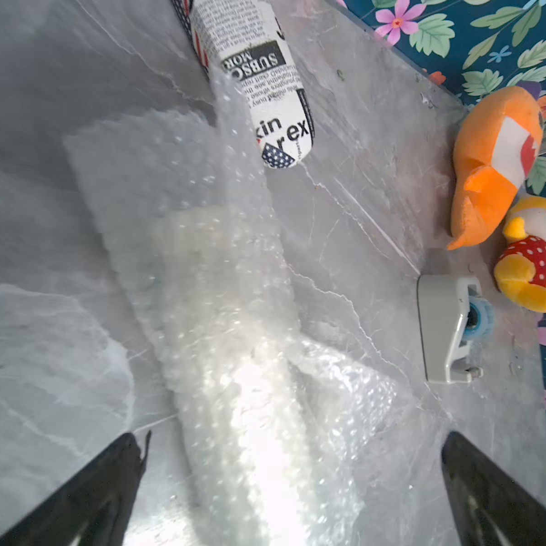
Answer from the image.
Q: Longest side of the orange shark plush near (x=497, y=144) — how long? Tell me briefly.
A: Roughly 0.215 m.
